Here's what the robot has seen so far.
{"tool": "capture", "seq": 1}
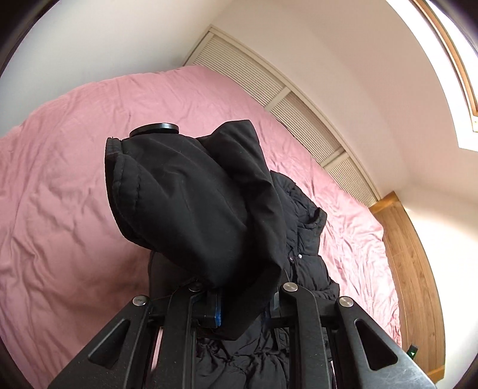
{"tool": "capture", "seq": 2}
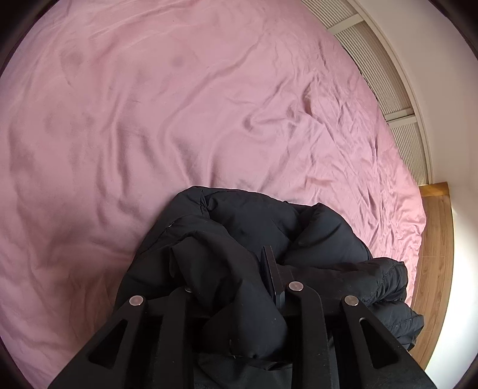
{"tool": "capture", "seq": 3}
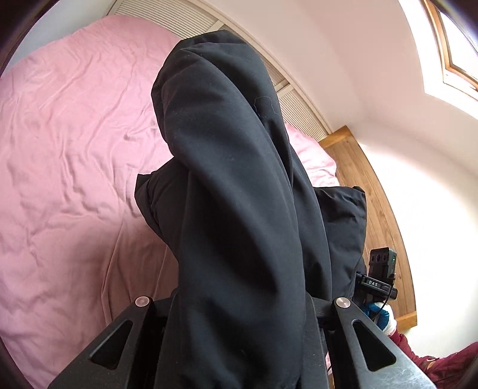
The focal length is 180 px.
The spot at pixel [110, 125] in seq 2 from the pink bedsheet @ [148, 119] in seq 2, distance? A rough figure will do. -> 4 centimeters
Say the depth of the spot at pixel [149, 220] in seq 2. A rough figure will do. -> 15 centimeters
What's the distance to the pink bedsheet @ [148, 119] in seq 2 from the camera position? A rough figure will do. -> 14 centimeters
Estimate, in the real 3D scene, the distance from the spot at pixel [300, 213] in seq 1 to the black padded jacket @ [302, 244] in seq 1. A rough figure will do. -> 14 centimeters
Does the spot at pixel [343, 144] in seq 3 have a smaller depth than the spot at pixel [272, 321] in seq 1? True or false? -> False
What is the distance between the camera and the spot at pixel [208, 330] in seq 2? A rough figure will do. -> 6 centimeters
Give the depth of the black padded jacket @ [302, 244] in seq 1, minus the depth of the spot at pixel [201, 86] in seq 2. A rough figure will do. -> 35 centimeters
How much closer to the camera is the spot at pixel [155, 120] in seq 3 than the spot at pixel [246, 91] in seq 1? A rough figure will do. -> 77 centimeters
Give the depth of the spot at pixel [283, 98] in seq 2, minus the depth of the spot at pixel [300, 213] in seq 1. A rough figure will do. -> -37 centimeters
